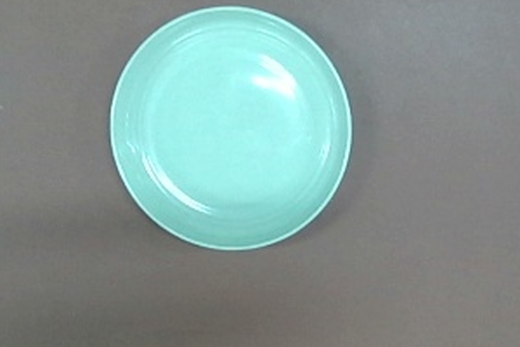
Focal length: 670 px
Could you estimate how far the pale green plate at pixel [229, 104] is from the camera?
Approximately 56.5 cm

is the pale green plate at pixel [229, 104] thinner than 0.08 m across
No

